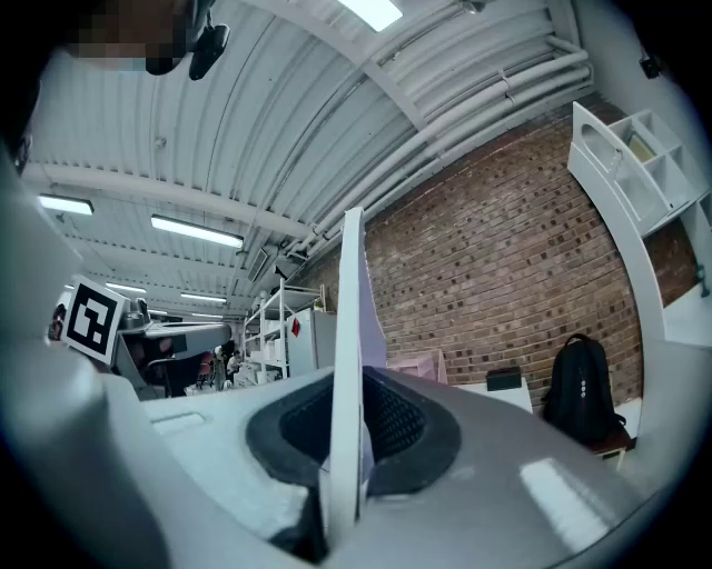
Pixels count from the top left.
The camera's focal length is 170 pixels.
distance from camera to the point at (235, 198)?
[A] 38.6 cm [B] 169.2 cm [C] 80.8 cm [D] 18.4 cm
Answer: [B]
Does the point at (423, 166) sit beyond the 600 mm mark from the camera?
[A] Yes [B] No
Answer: [A]
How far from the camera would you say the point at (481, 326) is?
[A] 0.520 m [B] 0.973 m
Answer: [B]
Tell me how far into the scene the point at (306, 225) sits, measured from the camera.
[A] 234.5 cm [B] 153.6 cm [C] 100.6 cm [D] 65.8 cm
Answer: [A]
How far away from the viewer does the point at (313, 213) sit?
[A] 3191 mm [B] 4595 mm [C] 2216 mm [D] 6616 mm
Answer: [C]
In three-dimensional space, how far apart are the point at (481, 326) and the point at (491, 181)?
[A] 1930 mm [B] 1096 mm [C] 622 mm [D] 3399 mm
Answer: [B]
